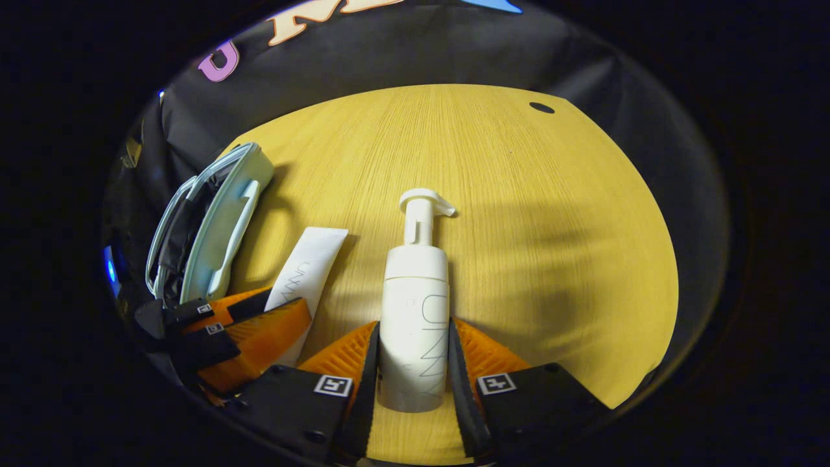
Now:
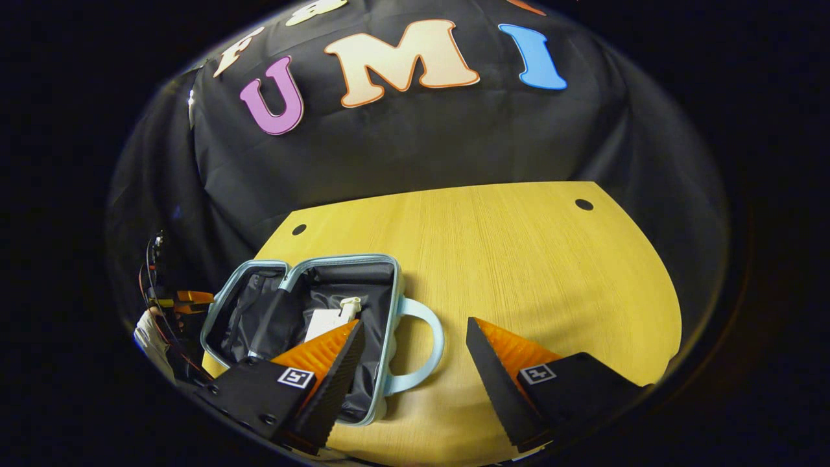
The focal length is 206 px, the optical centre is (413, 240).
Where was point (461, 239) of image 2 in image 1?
[358, 131]
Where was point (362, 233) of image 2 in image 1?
[276, 142]
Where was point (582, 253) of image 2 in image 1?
[522, 150]
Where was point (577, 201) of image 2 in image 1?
[532, 103]
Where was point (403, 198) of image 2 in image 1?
[329, 106]
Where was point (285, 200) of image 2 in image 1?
[231, 128]
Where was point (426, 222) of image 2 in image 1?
[334, 122]
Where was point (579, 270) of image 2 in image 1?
[510, 167]
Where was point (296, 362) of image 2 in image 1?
on the gripper
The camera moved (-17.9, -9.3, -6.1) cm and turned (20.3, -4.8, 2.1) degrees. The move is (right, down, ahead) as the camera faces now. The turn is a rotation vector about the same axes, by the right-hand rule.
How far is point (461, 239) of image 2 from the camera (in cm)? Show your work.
Match in image 1: (358, 131)
Lens distortion: too large to triangulate
Depth by eye: about 43.7 cm
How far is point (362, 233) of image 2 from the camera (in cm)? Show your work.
Match in image 1: (276, 142)
Lens distortion: too large to triangulate
Depth by eye: about 52.9 cm
